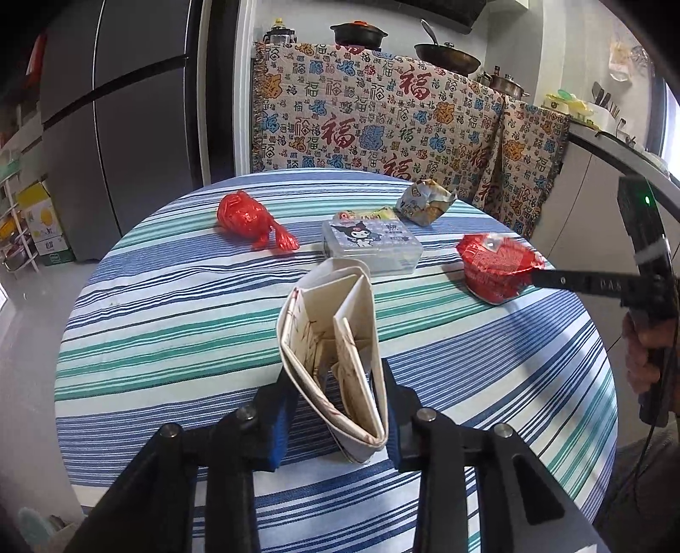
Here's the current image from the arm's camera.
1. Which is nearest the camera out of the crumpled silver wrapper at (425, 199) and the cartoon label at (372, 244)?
The cartoon label.
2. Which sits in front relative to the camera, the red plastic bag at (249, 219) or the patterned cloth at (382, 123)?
The red plastic bag.
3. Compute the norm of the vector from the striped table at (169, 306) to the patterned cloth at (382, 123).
34.7 in.
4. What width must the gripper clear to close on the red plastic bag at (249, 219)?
1.4 in.
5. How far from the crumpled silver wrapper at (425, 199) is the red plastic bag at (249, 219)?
8.6 in.
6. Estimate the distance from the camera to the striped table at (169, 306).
7.0 in.
